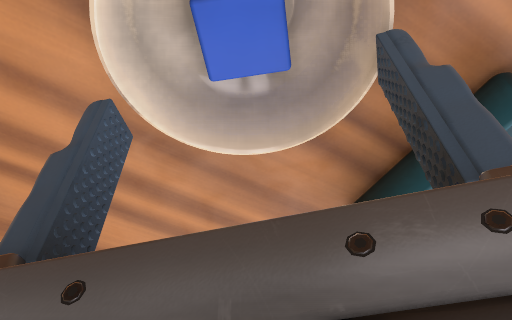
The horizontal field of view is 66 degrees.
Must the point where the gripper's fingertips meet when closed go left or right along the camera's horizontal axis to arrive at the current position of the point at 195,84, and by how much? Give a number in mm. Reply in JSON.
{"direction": "left", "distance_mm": 24}

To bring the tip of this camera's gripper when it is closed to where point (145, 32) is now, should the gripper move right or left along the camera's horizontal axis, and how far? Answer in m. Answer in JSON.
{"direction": "left", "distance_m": 0.043}

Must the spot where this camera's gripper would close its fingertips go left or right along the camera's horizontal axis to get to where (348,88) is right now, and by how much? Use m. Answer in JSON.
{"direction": "right", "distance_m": 0.044}

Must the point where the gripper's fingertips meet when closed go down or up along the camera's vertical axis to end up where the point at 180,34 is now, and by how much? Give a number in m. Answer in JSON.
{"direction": "up", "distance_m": 0.029}

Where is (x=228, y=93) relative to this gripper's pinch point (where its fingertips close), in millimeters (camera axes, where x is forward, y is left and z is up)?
(41, 9, 5)

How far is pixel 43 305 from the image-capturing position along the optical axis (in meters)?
0.069

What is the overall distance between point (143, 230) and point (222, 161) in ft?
0.293

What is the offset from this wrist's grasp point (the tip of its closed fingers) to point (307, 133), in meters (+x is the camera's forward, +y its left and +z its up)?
(0.024, -0.028, -0.015)

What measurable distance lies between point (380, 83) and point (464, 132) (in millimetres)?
58

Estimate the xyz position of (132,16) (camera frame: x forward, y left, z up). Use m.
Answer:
(0.160, 0.050, 0.058)

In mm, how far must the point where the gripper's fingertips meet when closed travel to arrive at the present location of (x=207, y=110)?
40

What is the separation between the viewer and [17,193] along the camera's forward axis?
0.258 m

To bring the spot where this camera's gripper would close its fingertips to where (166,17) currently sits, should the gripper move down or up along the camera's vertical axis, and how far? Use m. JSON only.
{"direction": "up", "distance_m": 0.035}

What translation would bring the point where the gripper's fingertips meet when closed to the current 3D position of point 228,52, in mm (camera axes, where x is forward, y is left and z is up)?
(0, 6, 14)

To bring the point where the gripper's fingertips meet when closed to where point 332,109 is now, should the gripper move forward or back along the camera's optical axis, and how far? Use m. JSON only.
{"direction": "forward", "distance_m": 0.020}

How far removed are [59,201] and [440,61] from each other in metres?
0.186

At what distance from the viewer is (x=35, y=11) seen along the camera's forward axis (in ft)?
0.593

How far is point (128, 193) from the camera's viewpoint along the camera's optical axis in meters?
0.260

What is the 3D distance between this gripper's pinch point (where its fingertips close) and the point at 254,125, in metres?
0.037

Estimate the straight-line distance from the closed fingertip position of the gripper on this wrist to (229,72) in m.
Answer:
0.012
